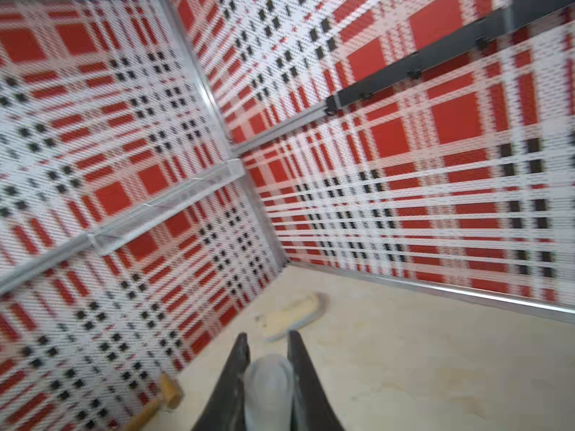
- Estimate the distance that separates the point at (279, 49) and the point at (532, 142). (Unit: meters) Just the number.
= 0.503
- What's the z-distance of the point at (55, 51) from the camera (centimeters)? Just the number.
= 54.2
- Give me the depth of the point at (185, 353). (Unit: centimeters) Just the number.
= 74.6
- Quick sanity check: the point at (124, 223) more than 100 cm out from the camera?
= no
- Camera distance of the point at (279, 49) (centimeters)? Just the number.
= 56.7
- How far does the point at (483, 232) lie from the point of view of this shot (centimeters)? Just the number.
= 51.4
